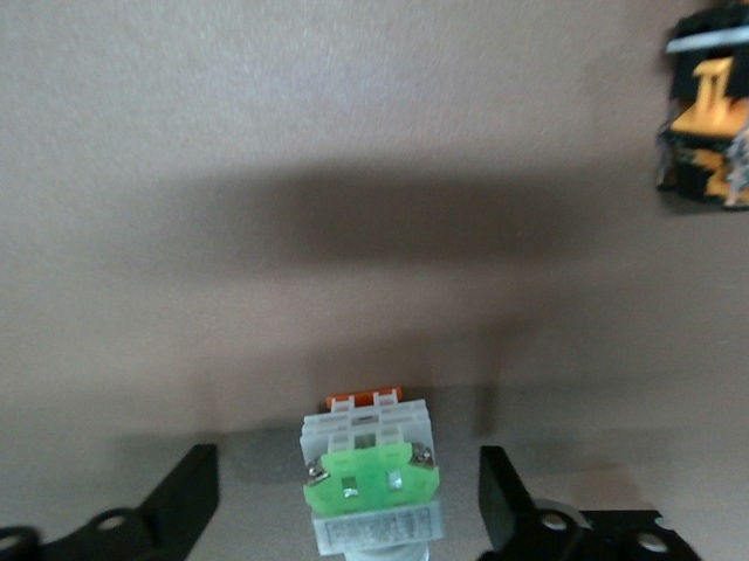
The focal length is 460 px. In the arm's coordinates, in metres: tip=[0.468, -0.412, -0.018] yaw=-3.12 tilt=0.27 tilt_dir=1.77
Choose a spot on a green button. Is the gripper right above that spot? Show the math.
Green button: at (369, 491)
Spot straight below the gripper: (349, 456)
Gap right in the image ≈ 0.006 m
Gap up in the image ≈ 0.015 m (measured in the arm's xy plane; from this camera angle, the point appears below the landing spot)
Image right, in the arm's axes = (cos(yaw), sin(yaw)) = (cos(-3.12), sin(-3.12)) = (-1.000, -0.022)
Image up, in the arm's axes = (-sin(yaw), cos(yaw)) = (0.022, -1.000)
Move = gap right · image right + gap up · image up = 0.006 · (-1.000, -0.022) + 0.015 · (0.022, -1.000) = (-0.006, -0.015) m
Goal = tip + move = (0.468, -0.412) + (-0.006, -0.015) = (0.462, -0.427) m
Distance to move = √((-0.006)² + (-0.015)²) = 0.016 m
Lined up (within 0.02 m)? 0.016 < 0.02, so yes
